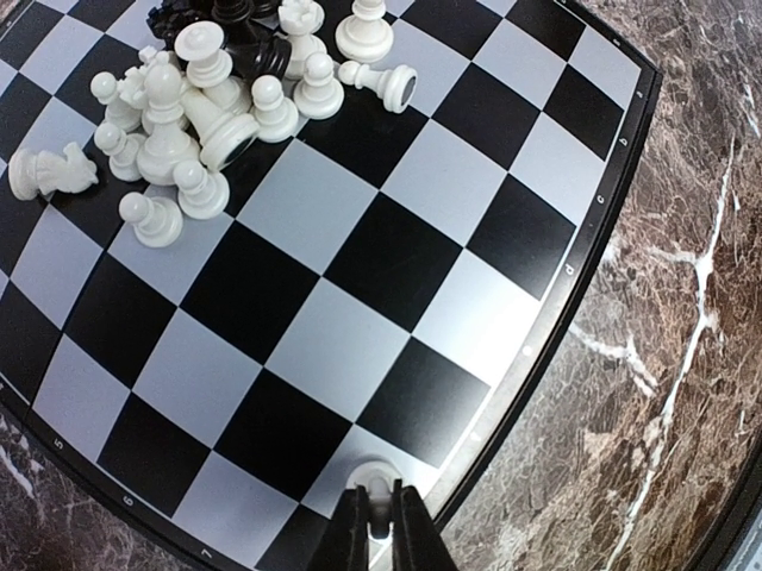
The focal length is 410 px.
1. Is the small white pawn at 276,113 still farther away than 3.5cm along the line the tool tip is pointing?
Yes
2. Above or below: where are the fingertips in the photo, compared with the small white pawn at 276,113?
The fingertips appear below the small white pawn at 276,113 in the photo.
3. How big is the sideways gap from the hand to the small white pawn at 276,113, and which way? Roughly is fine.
Best guess: 3cm left.
